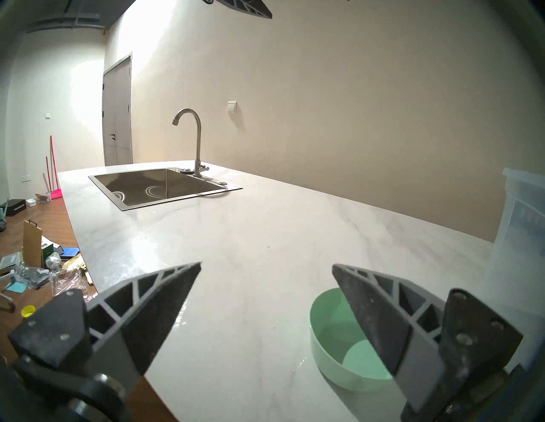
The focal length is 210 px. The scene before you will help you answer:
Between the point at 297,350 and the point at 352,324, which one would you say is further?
the point at 352,324

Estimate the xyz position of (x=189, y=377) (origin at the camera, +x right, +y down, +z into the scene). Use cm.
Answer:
(-7.3, 15.6, 16.7)

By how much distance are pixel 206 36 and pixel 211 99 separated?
1.707ft

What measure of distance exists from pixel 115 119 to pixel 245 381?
3.790 m

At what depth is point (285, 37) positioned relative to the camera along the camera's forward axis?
1100 millimetres

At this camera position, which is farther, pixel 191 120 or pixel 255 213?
pixel 191 120

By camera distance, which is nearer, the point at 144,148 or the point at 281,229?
the point at 281,229

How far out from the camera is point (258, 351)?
0.205m

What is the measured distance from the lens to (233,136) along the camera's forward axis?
4.913ft

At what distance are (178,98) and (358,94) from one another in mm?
1578

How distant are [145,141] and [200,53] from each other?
1.311 meters

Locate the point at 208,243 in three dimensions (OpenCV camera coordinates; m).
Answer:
(-0.121, 0.068, 0.406)

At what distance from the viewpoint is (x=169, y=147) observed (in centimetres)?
203.2

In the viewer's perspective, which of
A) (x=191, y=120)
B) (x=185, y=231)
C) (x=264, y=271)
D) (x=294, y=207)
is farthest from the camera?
(x=191, y=120)

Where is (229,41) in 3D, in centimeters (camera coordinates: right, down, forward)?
(-28.2, -119.1, 132.6)

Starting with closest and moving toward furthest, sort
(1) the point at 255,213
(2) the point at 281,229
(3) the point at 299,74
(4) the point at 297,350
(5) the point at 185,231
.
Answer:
(4) the point at 297,350 → (5) the point at 185,231 → (2) the point at 281,229 → (1) the point at 255,213 → (3) the point at 299,74

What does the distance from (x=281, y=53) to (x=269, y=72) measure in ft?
0.438

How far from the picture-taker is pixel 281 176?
133.1 cm

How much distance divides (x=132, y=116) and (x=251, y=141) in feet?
6.674

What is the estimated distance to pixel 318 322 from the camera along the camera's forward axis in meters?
0.226

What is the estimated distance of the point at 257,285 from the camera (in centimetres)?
30.5

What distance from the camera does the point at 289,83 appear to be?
45.59 inches

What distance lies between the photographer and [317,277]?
1.109 ft
